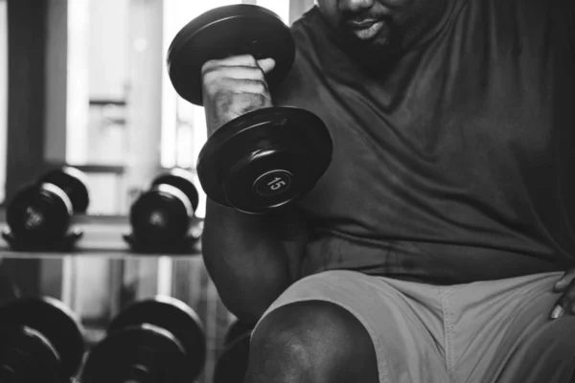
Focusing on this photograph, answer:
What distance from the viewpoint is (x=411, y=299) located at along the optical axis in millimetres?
875

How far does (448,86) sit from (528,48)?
118 mm

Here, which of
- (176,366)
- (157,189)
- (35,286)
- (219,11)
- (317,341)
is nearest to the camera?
(317,341)

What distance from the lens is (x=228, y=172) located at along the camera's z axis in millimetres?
823

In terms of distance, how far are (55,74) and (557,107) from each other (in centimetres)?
310

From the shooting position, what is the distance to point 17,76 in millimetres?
3498

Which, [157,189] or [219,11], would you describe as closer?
[219,11]

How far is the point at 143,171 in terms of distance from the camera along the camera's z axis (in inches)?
137

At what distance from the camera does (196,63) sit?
927 mm

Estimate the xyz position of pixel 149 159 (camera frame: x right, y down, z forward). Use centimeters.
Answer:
(-70, -16, 346)

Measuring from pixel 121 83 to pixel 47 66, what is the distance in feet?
1.41

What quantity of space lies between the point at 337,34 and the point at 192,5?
113 inches

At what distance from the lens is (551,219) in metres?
0.91

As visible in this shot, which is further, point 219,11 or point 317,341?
point 219,11

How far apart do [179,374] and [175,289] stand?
1.12 metres

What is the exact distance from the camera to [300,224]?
0.98m

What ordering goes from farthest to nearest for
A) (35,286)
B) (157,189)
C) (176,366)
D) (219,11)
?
(35,286) > (157,189) > (176,366) > (219,11)

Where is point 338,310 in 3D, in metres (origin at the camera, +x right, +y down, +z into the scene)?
(0.06, 0.13, 0.74)

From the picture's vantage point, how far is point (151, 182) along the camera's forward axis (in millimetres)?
3004

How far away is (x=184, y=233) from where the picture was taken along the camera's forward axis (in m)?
2.55

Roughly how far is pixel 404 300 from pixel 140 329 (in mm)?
1336

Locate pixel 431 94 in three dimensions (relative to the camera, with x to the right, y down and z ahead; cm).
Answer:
(20, -13, 94)

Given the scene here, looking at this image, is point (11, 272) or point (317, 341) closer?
point (317, 341)
